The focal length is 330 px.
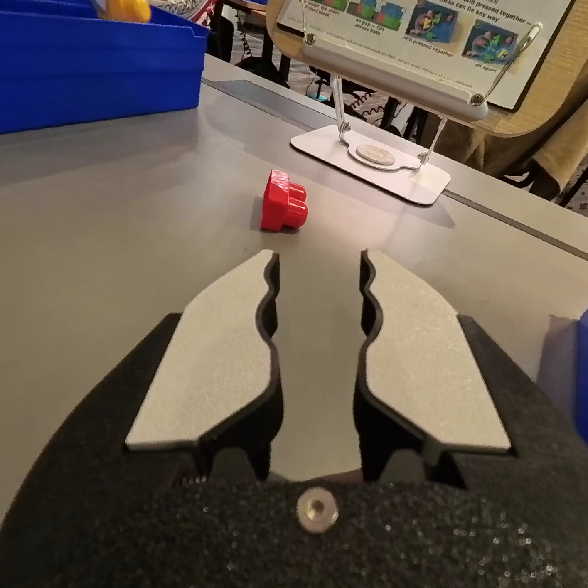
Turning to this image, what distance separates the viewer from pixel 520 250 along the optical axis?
381 millimetres

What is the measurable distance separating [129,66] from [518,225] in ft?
1.74

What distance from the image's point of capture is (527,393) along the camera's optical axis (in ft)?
0.23

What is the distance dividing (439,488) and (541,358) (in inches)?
10.73

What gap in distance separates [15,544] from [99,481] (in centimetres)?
1.1

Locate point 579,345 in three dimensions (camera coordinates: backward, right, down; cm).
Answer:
(-27.3, 25.1, 4.4)

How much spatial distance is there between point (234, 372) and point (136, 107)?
474 millimetres

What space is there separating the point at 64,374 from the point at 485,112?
0.41 m

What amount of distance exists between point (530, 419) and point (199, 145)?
443mm

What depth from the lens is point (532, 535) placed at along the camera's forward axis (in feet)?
0.15

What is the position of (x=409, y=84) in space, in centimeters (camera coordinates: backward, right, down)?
(-33.0, 12.2, -21.9)

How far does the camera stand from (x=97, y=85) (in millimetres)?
380

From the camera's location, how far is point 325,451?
18.0 centimetres

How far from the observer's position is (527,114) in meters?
0.31

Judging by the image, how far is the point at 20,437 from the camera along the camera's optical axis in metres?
0.17

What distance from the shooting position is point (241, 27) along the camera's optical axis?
3429 millimetres

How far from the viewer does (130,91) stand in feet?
1.35

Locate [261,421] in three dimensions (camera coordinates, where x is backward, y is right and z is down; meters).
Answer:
(-0.073, -0.006, 0.027)
